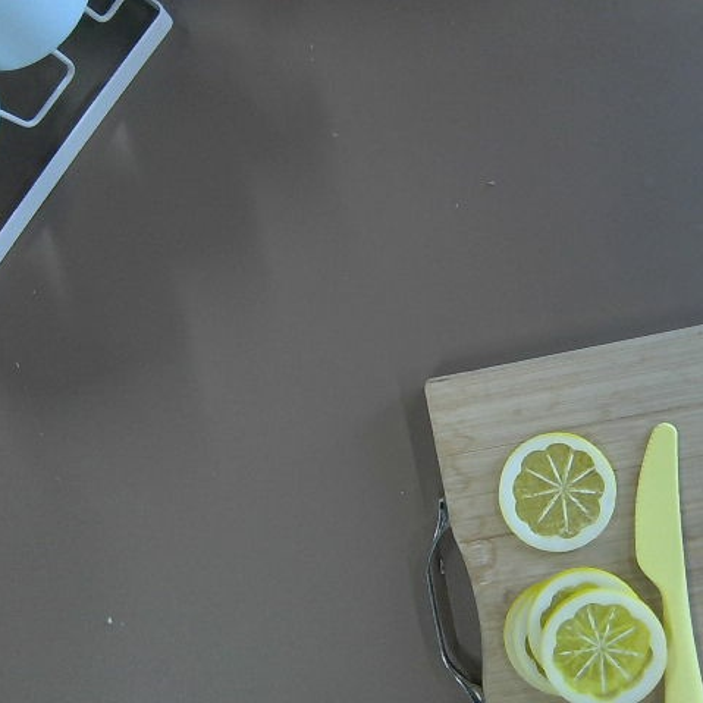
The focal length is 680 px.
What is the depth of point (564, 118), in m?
0.369
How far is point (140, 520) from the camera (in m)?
0.382
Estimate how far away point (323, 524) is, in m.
0.372
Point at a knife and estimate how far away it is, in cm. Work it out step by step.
Location: (658, 530)
Edges: (640, 567), (684, 562)
Apparent size = sqrt((684 - 640)**2 + (567 - 562)**2) = 44 px
Real size ~ 2.1 cm
Depth = focal length * real size / apparent size = 680 * 2.1 / 44 = 32.5 cm
